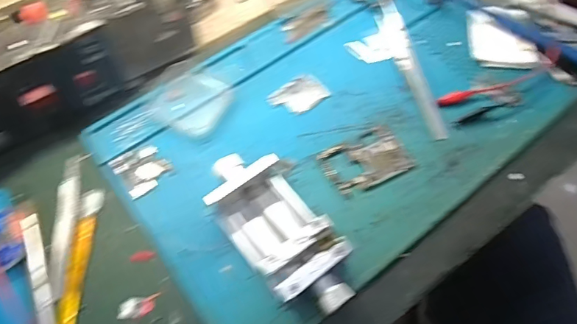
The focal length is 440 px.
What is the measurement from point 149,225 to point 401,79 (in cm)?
25.6

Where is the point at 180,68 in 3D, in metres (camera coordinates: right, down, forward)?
(-0.100, -0.086, 0.407)

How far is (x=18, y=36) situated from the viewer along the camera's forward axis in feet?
1.043

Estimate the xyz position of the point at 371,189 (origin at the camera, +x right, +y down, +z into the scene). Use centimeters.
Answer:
(6.8, 2.3, 35.9)

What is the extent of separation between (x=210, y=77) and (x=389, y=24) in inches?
7.11

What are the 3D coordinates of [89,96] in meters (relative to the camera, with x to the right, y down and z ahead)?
(-0.167, -0.055, 0.369)

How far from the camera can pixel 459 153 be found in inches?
14.59

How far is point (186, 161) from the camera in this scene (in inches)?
14.47

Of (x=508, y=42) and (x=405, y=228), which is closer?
(x=405, y=228)

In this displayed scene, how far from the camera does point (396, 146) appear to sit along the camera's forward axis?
376mm

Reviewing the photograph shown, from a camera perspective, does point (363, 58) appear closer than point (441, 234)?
No

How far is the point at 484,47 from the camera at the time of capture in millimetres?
424

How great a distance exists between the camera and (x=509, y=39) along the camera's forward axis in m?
0.428

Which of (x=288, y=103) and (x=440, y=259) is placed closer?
(x=440, y=259)

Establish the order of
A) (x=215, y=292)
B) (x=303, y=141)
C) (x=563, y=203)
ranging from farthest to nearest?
(x=563, y=203) → (x=303, y=141) → (x=215, y=292)

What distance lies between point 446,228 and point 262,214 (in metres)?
0.146

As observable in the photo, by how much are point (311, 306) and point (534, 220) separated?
19.52 inches

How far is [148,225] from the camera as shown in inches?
13.59

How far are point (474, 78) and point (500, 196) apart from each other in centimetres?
11.8

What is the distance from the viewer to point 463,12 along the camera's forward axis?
1.459 feet

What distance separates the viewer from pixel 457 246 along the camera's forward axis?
0.339 meters

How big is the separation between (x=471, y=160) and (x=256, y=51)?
219 mm

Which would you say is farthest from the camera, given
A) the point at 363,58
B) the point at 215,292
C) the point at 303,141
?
the point at 363,58
